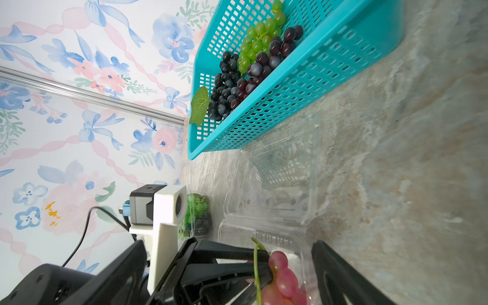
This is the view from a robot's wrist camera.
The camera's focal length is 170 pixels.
**Question:** The teal basket located at (353, 30) — how far ahead of the fingertips along the approach axis? I need it in centimetres.
**Answer:** roughly 10.9 cm

**Question:** I need the approach-axis distance from the fingertips to the container located at (270, 206). I need it in centimetres.
**Answer:** roughly 18.7 cm

**Question:** For the container located at (270, 206), what's the left/right correction for the gripper? I need it in centimetres.
**Answer:** right by 6.4 cm

